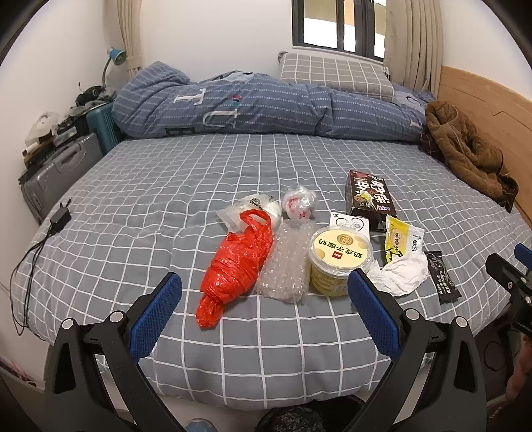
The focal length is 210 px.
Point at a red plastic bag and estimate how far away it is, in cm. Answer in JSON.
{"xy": [231, 273], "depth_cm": 23.7}
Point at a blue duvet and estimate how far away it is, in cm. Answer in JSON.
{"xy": [159, 102], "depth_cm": 76.9}
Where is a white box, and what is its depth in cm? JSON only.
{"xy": [338, 219], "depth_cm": 32.8}
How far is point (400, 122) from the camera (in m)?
0.75
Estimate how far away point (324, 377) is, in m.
0.18
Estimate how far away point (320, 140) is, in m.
0.79
